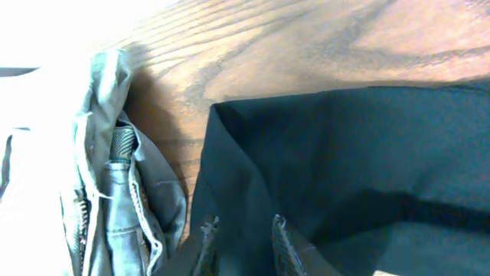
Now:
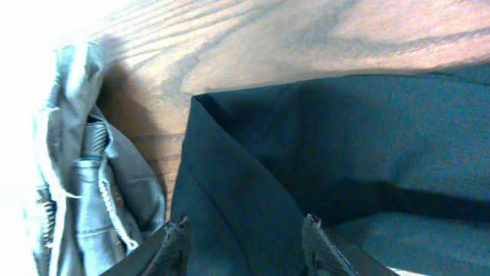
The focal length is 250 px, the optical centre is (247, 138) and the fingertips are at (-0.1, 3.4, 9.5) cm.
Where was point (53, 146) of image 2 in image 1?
[89, 148]
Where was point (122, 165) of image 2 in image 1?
[148, 168]
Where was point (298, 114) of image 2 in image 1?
[319, 124]
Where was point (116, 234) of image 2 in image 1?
[142, 234]
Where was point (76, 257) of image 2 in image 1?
[105, 255]
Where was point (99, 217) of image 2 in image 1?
[127, 217]
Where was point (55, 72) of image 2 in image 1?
[90, 78]
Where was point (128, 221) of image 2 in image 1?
[153, 222]
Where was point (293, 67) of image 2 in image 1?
[315, 78]
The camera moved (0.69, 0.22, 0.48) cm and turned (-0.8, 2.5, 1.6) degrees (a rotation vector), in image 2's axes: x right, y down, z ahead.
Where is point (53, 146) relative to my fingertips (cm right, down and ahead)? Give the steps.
Match in image 1: (89, 148)
Lens distortion: small
With the camera's turn undone = (89, 148) rotated by (0.8, -2.5, -1.6) degrees = (74, 149)
Parallax in x = 74 - 53 = 21 px
Pixels from centre = 74 - 247 = -173 px
Depth = (focal length · move right - pixels from centre · move ahead) / parallax = (250 · 0.69 - (-173) · 0.48) / 21 = (172.5 - (-83.04)) / 21 = 255.54 / 21 = 12.2 cm
Right of the camera = (x - centre x) · depth / focal length = (53 - 247) · 12.2 / 250 = -9.5 cm
Down from the camera = (y - centre y) · depth / focal length = (146 - 138) · 12.2 / 250 = 0.4 cm
Offset = (right, down, depth) - fingertips = (-9.5, 0.4, 12.2) - (-0.1, 3.4, 9.5) = (-9.4, -3.0, 2.7) cm
Between the fingers? no
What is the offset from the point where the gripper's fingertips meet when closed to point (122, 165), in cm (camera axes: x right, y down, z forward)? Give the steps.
Match in image 1: (148, 168)
Lens distortion: small, but the point shifts too little to triangulate reliably
Depth by eye ≈ 14.9 cm
Right of the camera = (x - centre x) · depth / focal length = (122 - 247) · 14.9 / 250 = -7.5 cm
Down from the camera = (y - centre y) · depth / focal length = (165 - 138) · 14.9 / 250 = 1.6 cm
Offset = (right, down, depth) - fingertips = (-7.5, 1.6, 14.9) - (-0.1, 3.4, 9.5) = (-7.4, -1.8, 5.4) cm
Between the fingers? no
